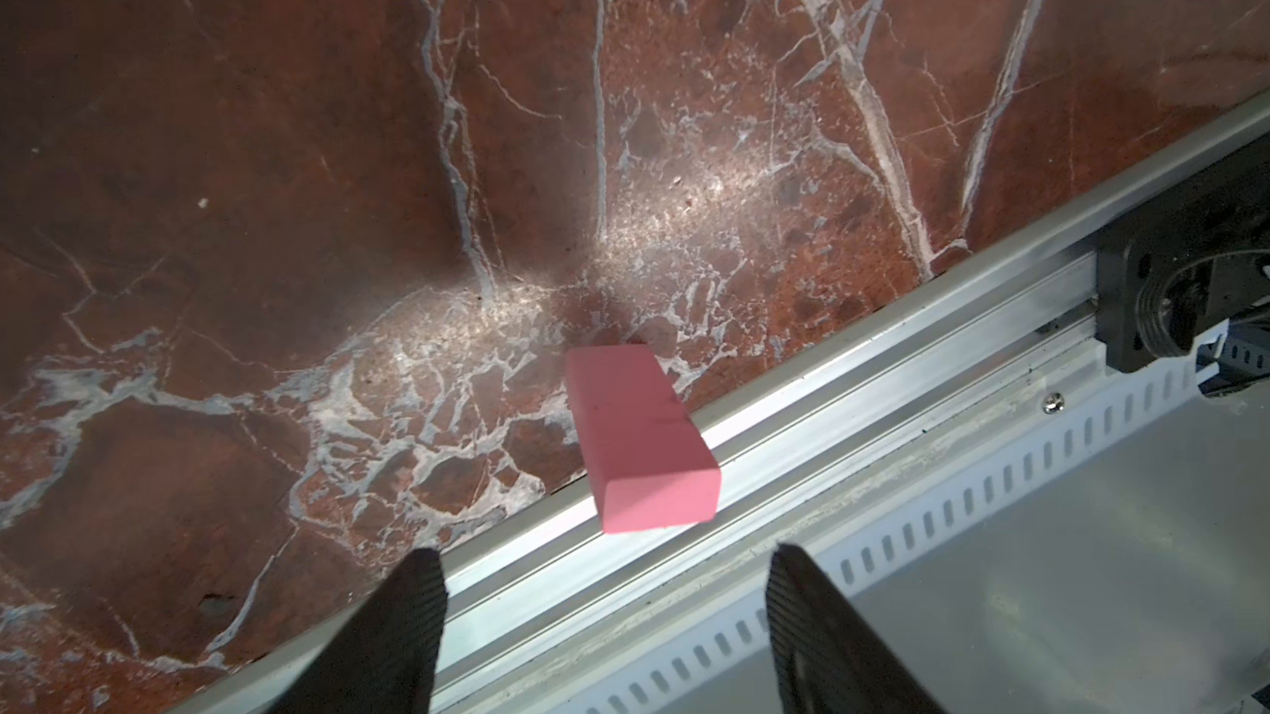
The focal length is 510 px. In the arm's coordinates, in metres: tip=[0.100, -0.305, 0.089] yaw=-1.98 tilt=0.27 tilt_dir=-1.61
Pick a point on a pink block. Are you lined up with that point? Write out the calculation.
Pink block: pixel (651, 465)
Going straight down, the gripper lands at: (570, 448)
Gap right in the picture ≈ 0.017 m
Gap up in the picture ≈ 0.001 m
Picture right, in the arm's axes = (cos(yaw), sin(yaw)) = (cos(-1.98), sin(-1.98)) = (-0.398, -0.917)
Picture up, in the arm's axes = (-sin(yaw), cos(yaw)) = (0.917, -0.398)
Move = gap right × picture right + gap up × picture up = 0.017 × (-0.398, -0.917) + 0.001 × (0.917, -0.398) = (-0.006, -0.016) m
Goal = tip + move = (0.100, -0.305) + (-0.006, -0.016) = (0.094, -0.321) m
Distance to move = √((-0.006)² + (-0.016)²) = 0.017 m
Lined up (within 0.02 m)? 0.017 < 0.02, so yes
